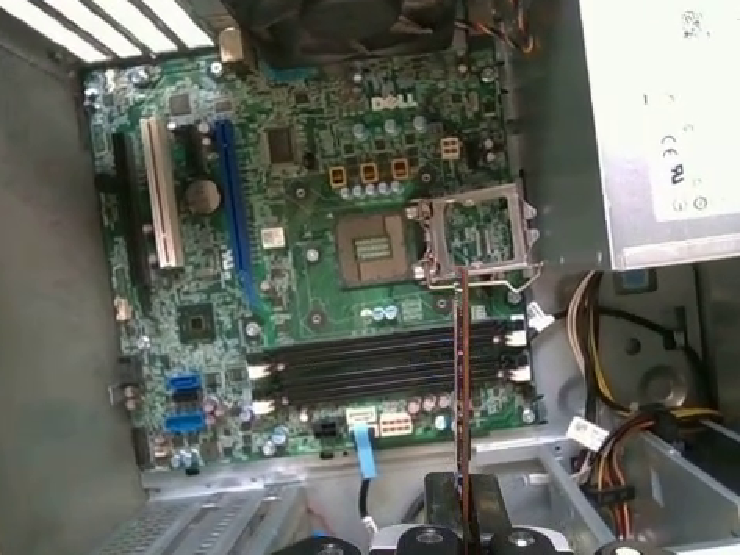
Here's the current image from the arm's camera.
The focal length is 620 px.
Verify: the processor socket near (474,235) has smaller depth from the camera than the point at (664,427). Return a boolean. false
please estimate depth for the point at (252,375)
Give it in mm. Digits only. 358
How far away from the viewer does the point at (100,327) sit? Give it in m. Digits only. 0.369
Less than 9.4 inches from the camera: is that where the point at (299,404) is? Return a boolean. false
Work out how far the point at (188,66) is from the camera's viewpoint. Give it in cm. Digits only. 37.9
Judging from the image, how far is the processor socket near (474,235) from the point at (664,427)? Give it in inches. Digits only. 5.9
